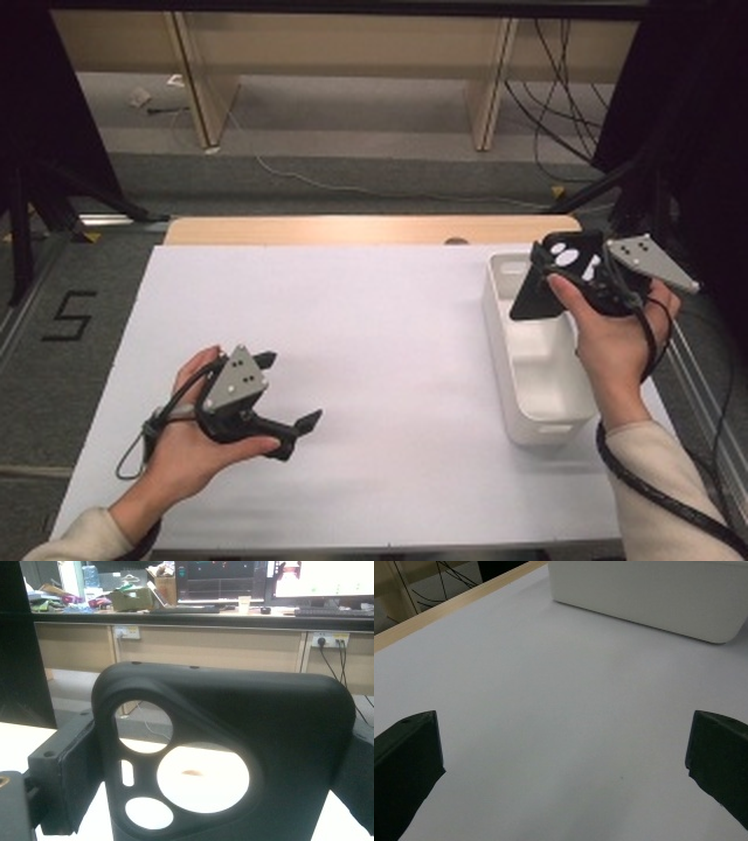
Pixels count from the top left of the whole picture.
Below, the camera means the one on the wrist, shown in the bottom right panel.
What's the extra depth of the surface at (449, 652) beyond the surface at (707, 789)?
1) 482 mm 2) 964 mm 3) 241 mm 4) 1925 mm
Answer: 3)
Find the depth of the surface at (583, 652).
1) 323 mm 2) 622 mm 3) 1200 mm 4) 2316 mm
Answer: 1)
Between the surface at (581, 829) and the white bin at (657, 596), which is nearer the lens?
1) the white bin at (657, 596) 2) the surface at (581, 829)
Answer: 2)
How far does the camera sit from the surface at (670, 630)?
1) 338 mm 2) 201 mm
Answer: 1)
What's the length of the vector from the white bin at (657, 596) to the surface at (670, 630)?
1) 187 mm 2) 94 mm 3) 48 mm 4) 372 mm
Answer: 3)
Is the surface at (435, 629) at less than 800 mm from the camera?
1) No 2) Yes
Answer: 2)
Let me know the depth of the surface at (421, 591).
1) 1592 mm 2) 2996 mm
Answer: 1)
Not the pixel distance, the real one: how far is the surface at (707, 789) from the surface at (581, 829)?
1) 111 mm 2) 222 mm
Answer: 1)
